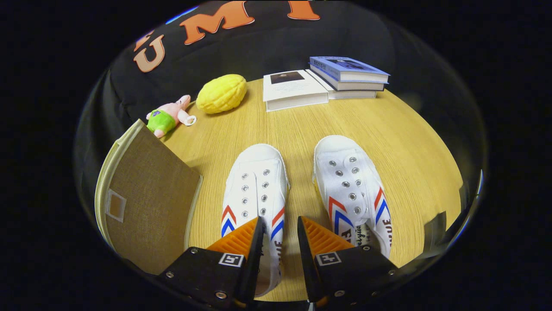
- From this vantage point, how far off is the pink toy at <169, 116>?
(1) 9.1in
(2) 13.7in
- 2
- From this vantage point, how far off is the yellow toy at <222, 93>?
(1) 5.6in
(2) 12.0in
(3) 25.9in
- 2
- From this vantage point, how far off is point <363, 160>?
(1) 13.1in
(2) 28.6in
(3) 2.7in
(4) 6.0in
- 4
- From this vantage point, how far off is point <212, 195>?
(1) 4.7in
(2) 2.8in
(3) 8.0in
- 3
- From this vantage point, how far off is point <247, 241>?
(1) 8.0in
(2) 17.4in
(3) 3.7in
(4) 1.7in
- 3
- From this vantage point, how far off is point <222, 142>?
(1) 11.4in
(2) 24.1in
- 1
